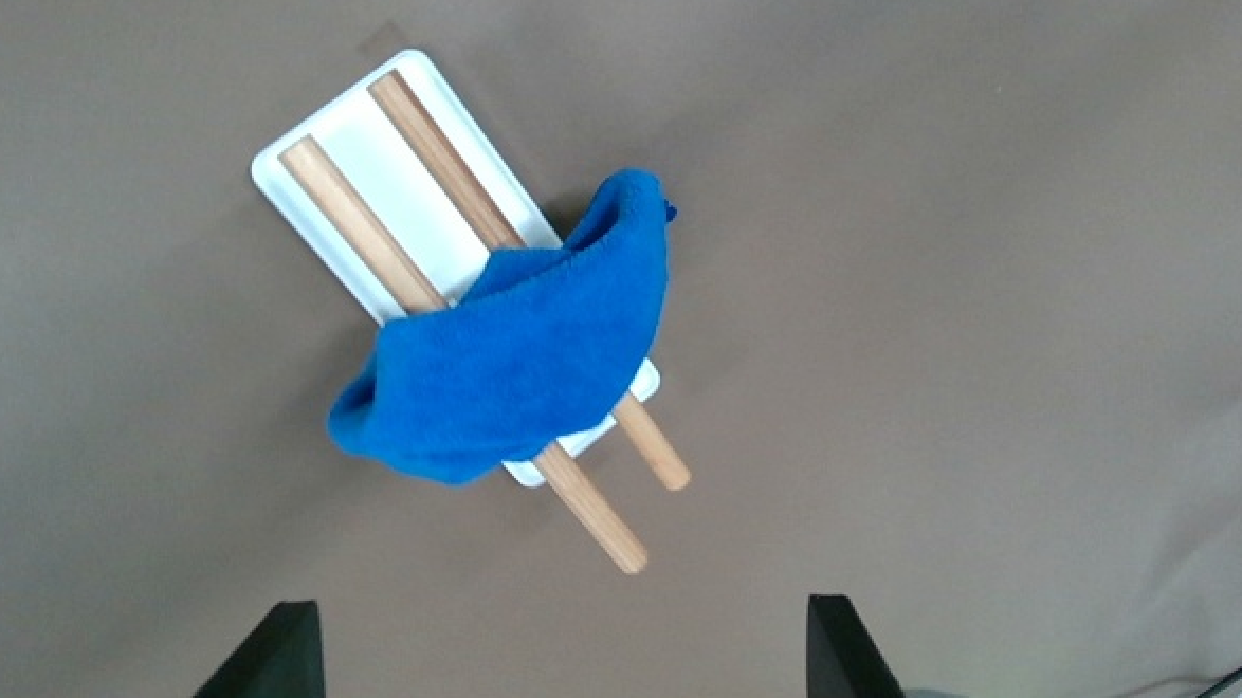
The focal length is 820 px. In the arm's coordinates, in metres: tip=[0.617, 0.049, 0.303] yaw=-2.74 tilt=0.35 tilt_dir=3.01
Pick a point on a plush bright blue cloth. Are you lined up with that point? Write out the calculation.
Plush bright blue cloth: at (470, 388)
Going straight down, the gripper lands at: (469, 374)
Error right in the picture: about 0.000 m
Error up in the picture: about -0.005 m
Picture right, in the arm's axes = (cos(yaw), sin(yaw)) = (cos(-2.74), sin(-2.74)) = (-0.920, -0.391)
Picture up, in the arm's axes = (-sin(yaw), cos(yaw)) = (0.391, -0.920)
Move = error right * picture right + error up * picture up = 0.000 * (-0.920, -0.391) + (-0.005) * (0.391, -0.920) = (-0.002, 0.005) m
Target = tip + move = (0.617, 0.049) + (-0.002, 0.005) = (0.615, 0.054) m
Length of the move = sqrt((-0.002)^2 + 0.005^2) = 0.005 m
Lined up (within 0.02 m)? 0.005 < 0.02, so yes
